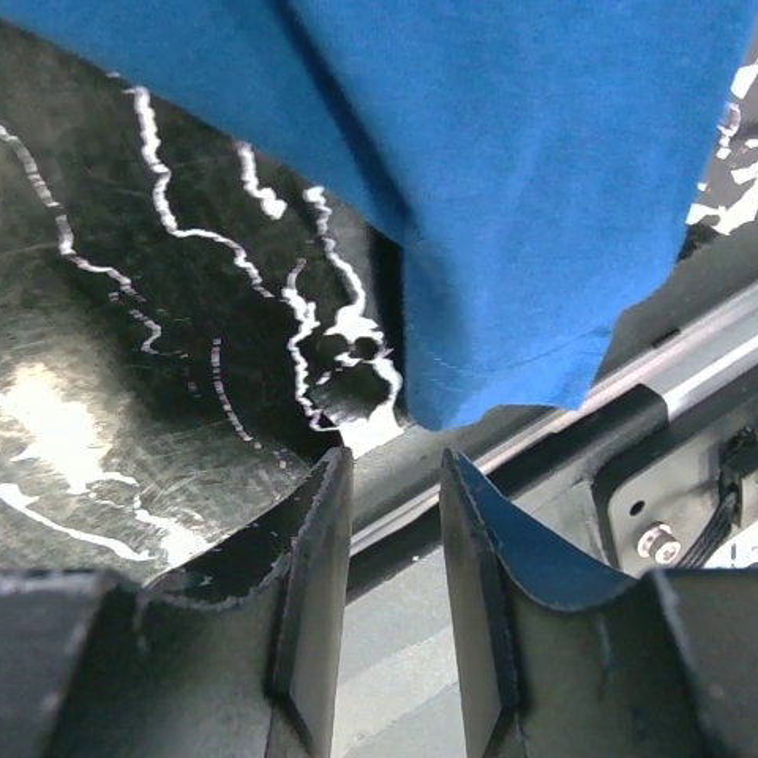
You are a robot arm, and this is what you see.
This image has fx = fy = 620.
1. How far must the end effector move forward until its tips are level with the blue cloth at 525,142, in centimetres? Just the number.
2.6
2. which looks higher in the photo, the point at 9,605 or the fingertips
the fingertips
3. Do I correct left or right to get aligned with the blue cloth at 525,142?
right
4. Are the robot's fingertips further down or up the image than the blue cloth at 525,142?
down
